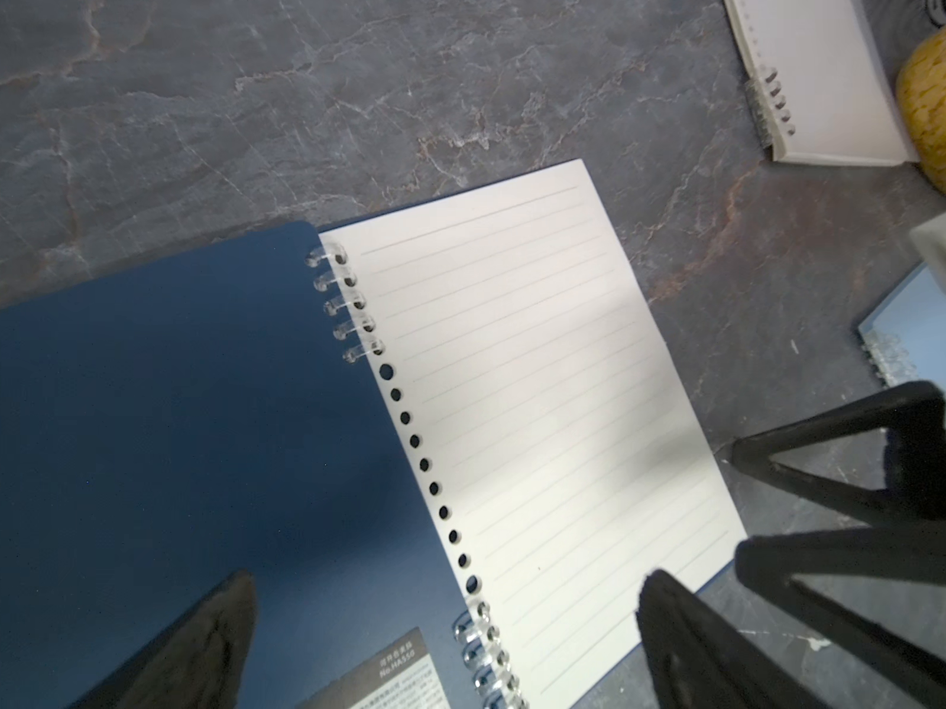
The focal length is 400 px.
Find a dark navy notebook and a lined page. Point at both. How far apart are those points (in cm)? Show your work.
Dark navy notebook: pixel (142, 434), depth: about 13.1 cm
Lined page: pixel (563, 454), depth: about 18.1 cm
Gap across the image: about 15.4 cm
Depth gap = 18.1 - 13.1 = 5.0 cm
Distance = sqrt(gap across the image^2 + depth gap^2) = sqrt(15.4^2 + 5.0^2) = 16.2 cm
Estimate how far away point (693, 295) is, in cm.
22.2
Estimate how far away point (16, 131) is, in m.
0.140
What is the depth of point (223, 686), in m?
0.081
